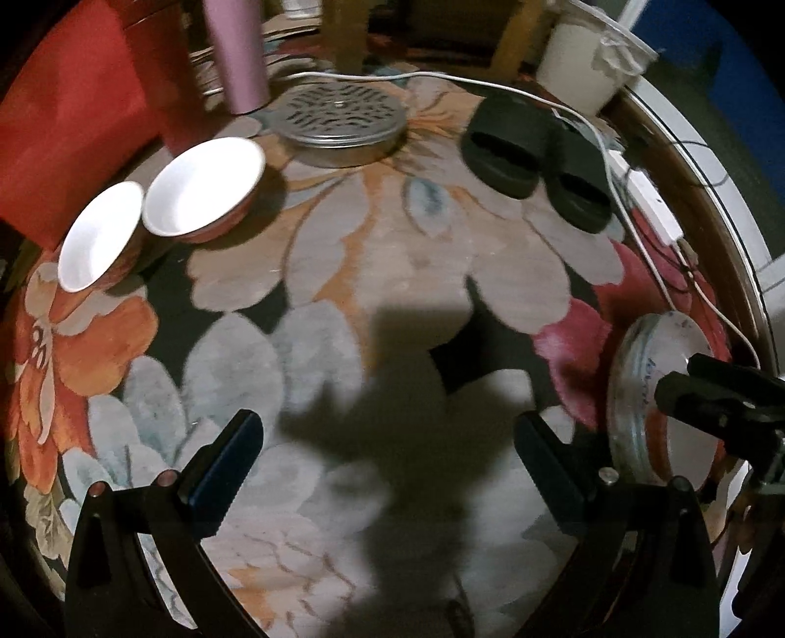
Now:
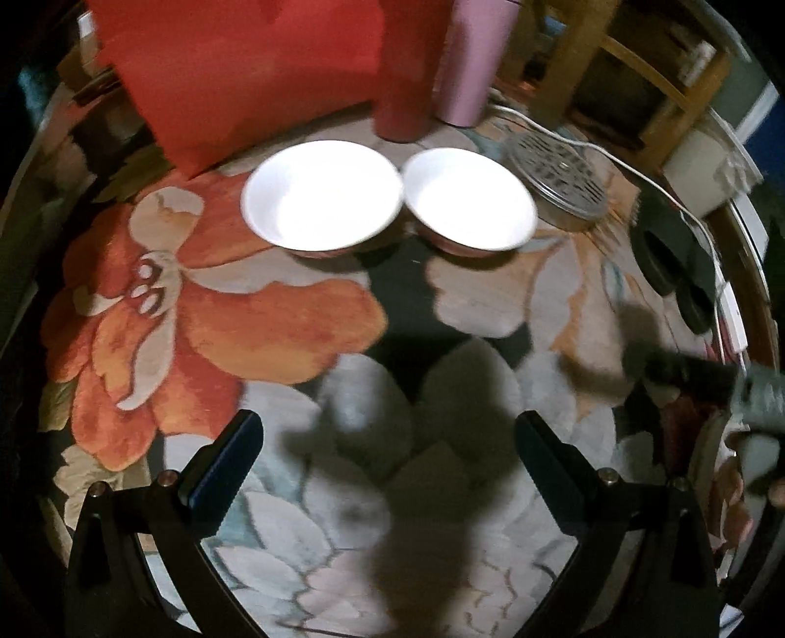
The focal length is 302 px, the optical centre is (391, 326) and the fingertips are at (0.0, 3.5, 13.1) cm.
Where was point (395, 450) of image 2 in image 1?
[175, 433]
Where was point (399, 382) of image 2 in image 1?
[169, 372]
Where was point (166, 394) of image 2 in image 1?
[56, 423]
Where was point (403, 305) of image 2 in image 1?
[170, 303]
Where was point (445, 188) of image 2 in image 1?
[191, 185]
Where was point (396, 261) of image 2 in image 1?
[166, 266]
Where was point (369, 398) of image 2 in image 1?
[152, 391]
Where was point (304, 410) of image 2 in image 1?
[118, 411]
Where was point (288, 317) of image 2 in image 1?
[103, 341]
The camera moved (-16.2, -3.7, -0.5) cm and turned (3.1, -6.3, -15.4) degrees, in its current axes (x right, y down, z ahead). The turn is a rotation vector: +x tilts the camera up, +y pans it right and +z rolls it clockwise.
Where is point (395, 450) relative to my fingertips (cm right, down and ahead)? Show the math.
In image 1: (175, 433)
Lens distortion: too large to triangulate
Estimated depth ~ 19.2 cm
Right of the camera ~ 0.3 cm
Down from the camera ~ 8.4 cm
Offset = (right, down, depth) - fingertips = (0.3, 8.4, 19.2) - (0.0, 3.5, 13.1) = (0.3, 4.9, 6.1) cm
Is that point where the fingertips would close? no
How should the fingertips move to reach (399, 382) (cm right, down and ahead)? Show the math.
In image 1: (169, 372)
Lens distortion: too large to triangulate
Estimated depth ~ 20.8 cm
Right of the camera = (x - centre x) * depth / focal length = (399 - 391) * 20.8 / 302 = 0.6 cm
Down from the camera = (y - centre y) * depth / focal length = (382 - 326) * 20.8 / 302 = 3.9 cm
Offset = (right, down, depth) - fingertips = (0.6, 3.9, 20.8) - (0.0, 3.5, 13.1) = (0.6, 0.4, 7.7) cm
Is that point where the fingertips would close? no
